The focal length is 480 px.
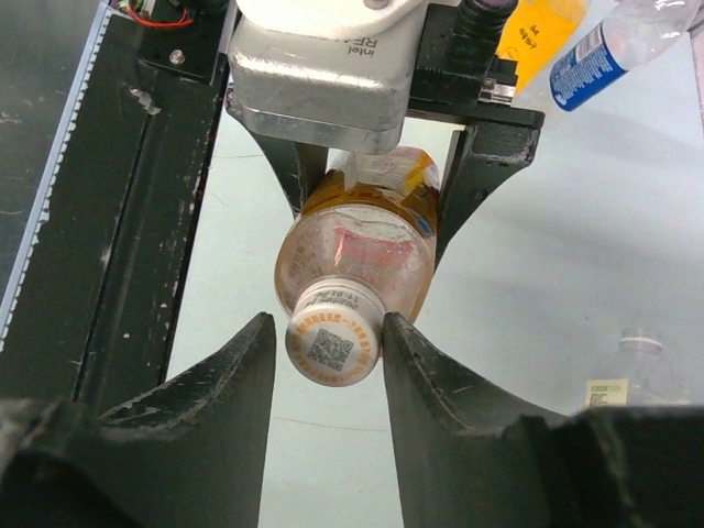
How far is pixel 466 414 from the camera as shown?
0.073 m

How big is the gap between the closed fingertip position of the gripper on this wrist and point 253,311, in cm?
29.5

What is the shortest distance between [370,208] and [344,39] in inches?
3.17

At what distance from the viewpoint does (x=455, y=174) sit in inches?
7.28

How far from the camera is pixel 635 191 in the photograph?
0.655 m

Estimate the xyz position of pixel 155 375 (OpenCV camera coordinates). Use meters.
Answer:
(-0.164, 0.093, 0.387)

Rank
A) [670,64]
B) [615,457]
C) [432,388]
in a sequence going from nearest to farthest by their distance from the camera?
[615,457]
[432,388]
[670,64]

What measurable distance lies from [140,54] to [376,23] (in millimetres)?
430

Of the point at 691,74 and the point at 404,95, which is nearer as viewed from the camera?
the point at 404,95

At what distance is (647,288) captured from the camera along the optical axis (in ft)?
2.025

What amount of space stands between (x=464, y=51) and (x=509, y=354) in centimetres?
46.0

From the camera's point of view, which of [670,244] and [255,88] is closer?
[255,88]

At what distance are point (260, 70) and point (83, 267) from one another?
35.3 cm

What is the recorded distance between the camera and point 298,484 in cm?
40.7

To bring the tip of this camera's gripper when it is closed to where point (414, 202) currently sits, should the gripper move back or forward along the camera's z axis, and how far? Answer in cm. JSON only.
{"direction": "forward", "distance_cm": 4.0}

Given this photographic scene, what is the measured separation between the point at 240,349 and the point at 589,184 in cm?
62.8

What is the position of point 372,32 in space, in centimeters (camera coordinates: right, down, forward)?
(0.4, -4.8, 9.8)

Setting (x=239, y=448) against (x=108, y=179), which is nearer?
(x=239, y=448)

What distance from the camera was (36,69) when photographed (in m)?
0.410

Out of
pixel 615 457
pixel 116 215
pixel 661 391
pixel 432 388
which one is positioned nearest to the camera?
pixel 615 457

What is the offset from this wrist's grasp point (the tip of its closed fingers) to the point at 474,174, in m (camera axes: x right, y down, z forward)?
(0.053, -0.051, 0.027)

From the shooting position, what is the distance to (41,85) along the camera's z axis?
408 millimetres

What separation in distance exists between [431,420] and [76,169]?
16.88 inches

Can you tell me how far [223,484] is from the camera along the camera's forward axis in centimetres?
8.0

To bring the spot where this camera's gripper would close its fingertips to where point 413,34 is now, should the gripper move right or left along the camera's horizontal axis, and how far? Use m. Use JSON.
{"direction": "right", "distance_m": 0.021}

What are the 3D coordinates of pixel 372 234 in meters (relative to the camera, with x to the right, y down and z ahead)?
(0.007, -0.010, 0.171)

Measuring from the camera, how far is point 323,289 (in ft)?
0.474
